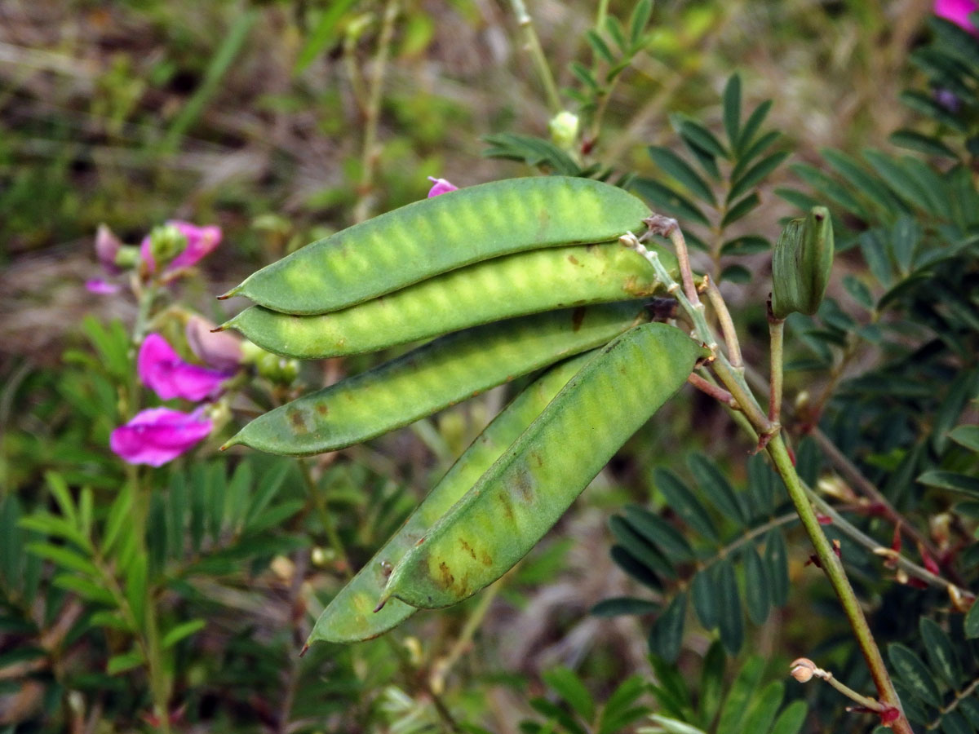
Calculate the distance from the dark green leaf located at <729, 608> to the pink flower located at <158, 435>. Use inches. Answer: ~3in
Between the pink flower located at <158, 435> and the green seed pod located at <458, 302>, which is nearer the lens? Answer: The green seed pod
Which is closest to the camera between the seed pod cluster located at <483, 341> and the dark green leaf located at <729, 608>? Answer: The seed pod cluster
What's the depth to the spot at <408, 267> (inches)? Answer: ~6in
Depth estimate for the spot at <939, 37>, please. Use inches. Answer: ~9in
